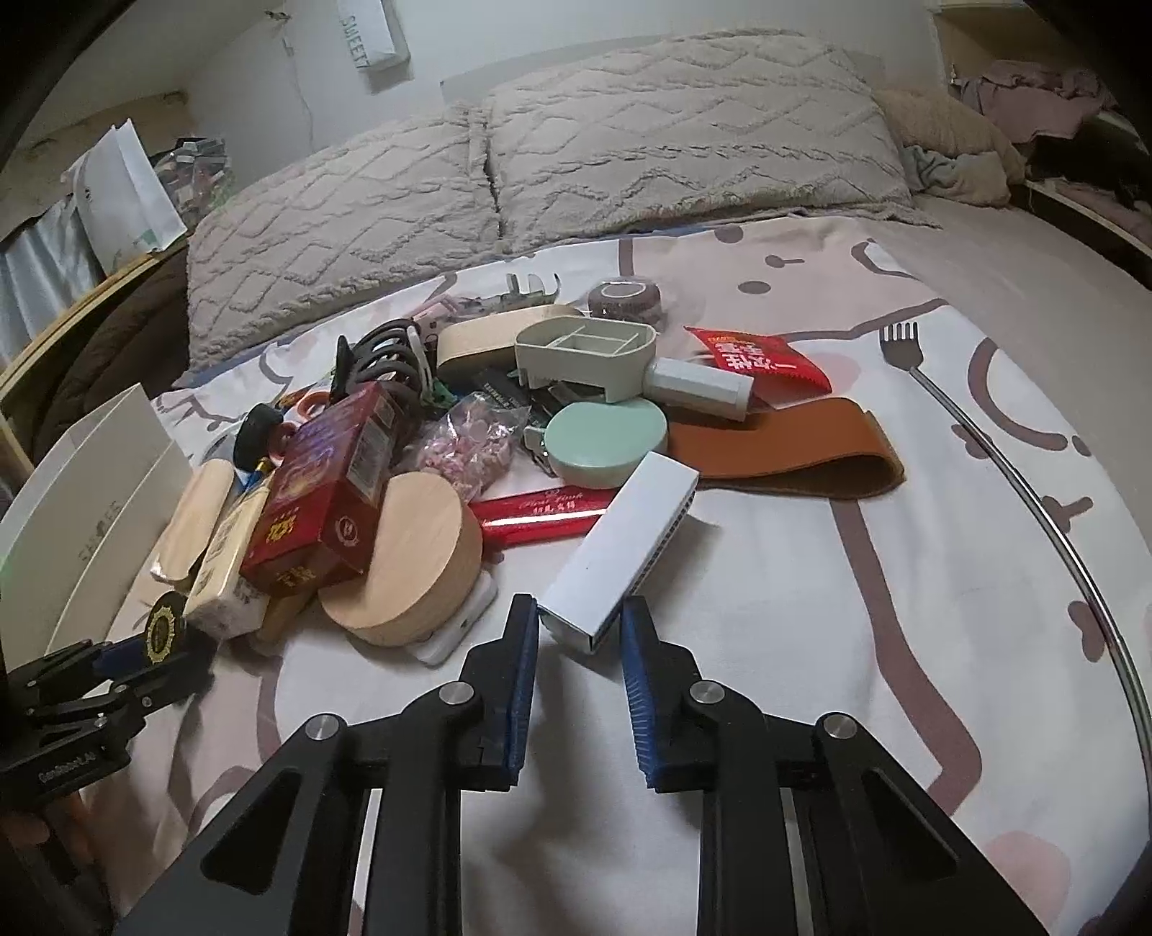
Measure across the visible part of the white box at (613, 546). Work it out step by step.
Actual size ≈ 2.2 cm
Endpoints: (590, 530), (650, 571)
Apparent size = √((650 − 590)² + (571 − 530)²) = 73 px
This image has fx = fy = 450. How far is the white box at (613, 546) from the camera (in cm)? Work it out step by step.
Depth = focal length × actual size / apparent size = 450 × 2.2 / 73 = 13.6 cm
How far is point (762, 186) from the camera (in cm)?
46.1
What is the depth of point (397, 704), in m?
0.126
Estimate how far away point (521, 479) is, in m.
0.194
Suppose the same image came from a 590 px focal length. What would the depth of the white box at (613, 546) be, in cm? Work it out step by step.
Depth = focal length × actual size / apparent size = 590 × 2.2 / 73 = 17.8 cm
